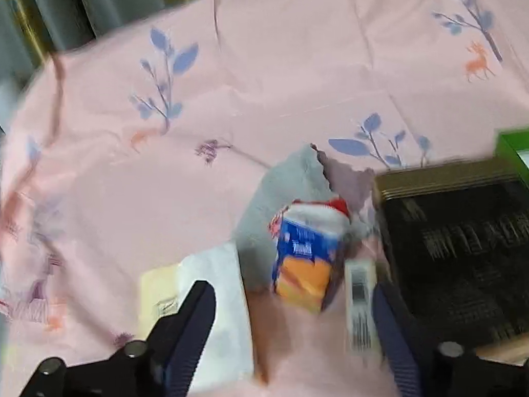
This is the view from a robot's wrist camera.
### teleop here, will the small packet located at <314, 229> fit between the pads at 3 cm open? Write 1 for yes and 0 for no.
0

### I'm trying to figure out if the pink cloth or the small packet located at <314, 229> is closer to the camera. Which?
It looks like the small packet is nearer.

### Can you estimate how long the small packet located at <314, 229> is (cm)? A rough figure will do.
around 9 cm

